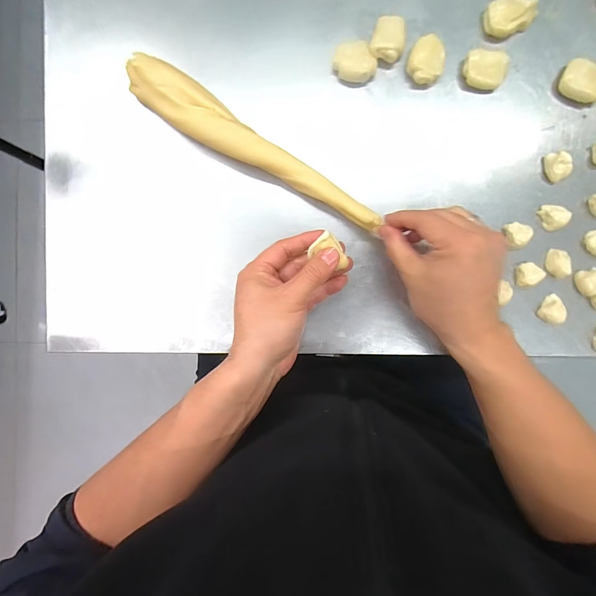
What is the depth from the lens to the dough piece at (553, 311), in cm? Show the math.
Opposite edges: (536, 312), (567, 312)
True size across the line of sight: about 3.3 cm
Size in pixels = 567 - 536 = 31 px
Focal length: about 340 px
Distance = focal length * true size / size in pixels = 340 * 3.3 / 31 = 36.2 cm
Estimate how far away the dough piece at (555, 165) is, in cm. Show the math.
Opposite edges: (557, 151), (557, 183)
True size across the line of sight: about 3.4 cm
Size in pixels = 183 - 151 = 32 px
Distance = focal length * true size / size in pixels = 340 * 3.4 / 32 = 36.1 cm
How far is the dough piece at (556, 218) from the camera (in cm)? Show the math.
Opposite edges: (537, 215), (572, 215)
True size across the line of sight: about 3.7 cm
Size in pixels = 572 - 537 = 35 px
Distance = focal length * true size / size in pixels = 340 * 3.7 / 35 = 35.9 cm
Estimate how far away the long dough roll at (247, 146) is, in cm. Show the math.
Opposite edges: (131, 57), (371, 232)
True size across the line of sight: about 30.7 cm
Size in pixels = sqrt((371 - 131)^2 + (232 - 57)^2) = 297 px
Distance = focal length * true size / size in pixels = 340 * 30.7 / 297 = 35.1 cm
